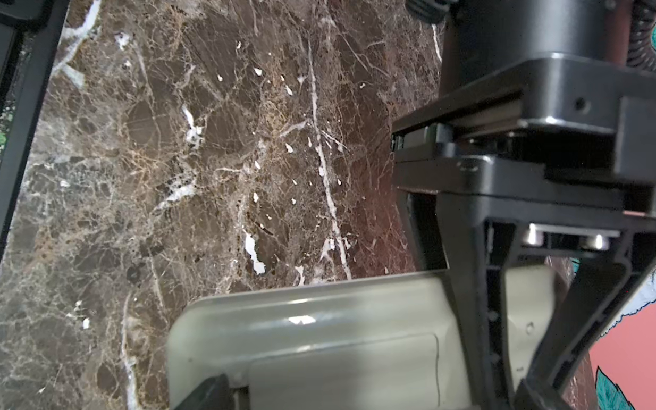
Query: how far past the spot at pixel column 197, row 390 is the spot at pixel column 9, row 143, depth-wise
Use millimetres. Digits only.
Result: 137
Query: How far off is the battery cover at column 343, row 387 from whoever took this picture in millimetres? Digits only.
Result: 104
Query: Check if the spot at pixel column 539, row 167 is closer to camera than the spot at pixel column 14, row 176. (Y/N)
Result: Y
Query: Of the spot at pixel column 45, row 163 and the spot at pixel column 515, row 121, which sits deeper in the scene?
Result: spot at pixel column 45, row 163
